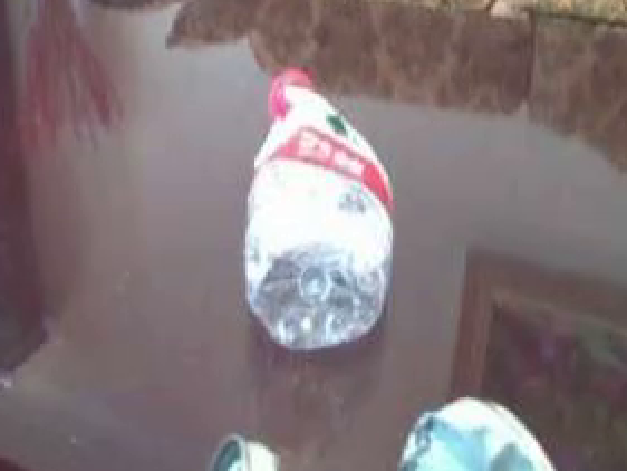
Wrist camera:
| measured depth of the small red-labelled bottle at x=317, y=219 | 13.8 inches. |
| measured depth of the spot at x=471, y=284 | 17.2 inches. |
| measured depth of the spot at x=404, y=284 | 17.0 inches. |
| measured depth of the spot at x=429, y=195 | 20.5 inches. |
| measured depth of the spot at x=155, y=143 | 22.5 inches. |
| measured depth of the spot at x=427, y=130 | 24.1 inches. |
